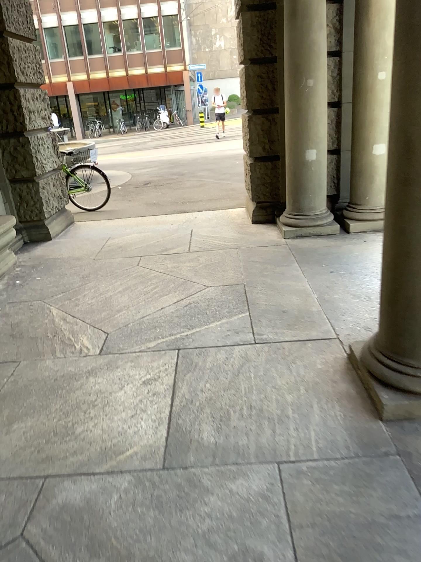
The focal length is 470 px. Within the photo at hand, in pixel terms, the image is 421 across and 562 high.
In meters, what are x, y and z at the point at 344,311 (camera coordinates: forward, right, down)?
(3.17, 0.92, 0.25)

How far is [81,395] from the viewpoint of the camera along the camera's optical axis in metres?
2.52

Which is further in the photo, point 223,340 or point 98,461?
point 223,340

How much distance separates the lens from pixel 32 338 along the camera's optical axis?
10.5 feet

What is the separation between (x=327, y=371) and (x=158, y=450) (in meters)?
1.02

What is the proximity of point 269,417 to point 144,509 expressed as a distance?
0.73 meters

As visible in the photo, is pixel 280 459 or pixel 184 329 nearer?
pixel 280 459

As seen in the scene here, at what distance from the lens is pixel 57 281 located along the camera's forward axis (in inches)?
167

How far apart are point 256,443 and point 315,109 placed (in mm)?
3598

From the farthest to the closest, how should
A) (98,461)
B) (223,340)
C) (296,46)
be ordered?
(296,46)
(223,340)
(98,461)

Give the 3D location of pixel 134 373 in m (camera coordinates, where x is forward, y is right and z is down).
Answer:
(2.69, -0.44, 0.57)

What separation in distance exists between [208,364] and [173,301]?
3.20ft

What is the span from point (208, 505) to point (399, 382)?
102 centimetres

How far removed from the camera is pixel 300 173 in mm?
4859

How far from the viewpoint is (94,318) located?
3.43m

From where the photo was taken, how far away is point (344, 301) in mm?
3332

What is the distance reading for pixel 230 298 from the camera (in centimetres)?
355

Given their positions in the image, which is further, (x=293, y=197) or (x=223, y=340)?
(x=293, y=197)

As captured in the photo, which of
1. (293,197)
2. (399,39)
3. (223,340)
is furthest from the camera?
(293,197)

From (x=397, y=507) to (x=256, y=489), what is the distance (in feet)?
1.69

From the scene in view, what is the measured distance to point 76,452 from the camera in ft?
6.93

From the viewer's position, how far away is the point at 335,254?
426cm

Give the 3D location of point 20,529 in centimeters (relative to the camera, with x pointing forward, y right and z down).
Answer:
(174, -71, 95)
